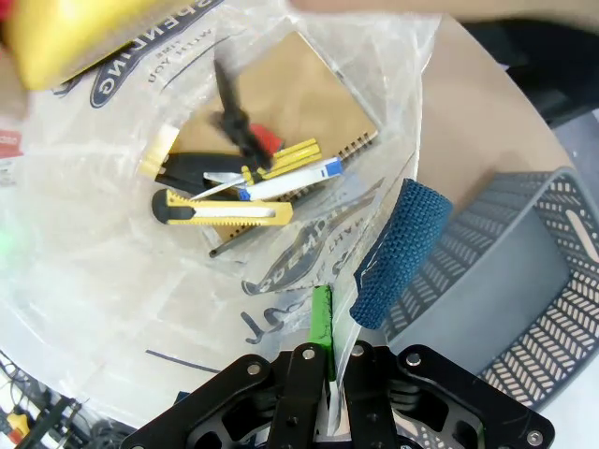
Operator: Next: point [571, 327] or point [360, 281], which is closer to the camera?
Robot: I'd say point [360, 281].
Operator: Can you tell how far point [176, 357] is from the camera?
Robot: 151 mm.
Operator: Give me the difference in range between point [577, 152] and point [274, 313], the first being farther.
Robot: Looks like 868 mm.
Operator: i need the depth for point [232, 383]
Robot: I'd say 89 mm.
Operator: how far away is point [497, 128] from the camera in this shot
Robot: 341 mm from the camera.
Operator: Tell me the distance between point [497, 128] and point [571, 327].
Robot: My estimate is 278 mm.
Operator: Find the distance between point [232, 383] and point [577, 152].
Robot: Around 1567 mm, point to point.
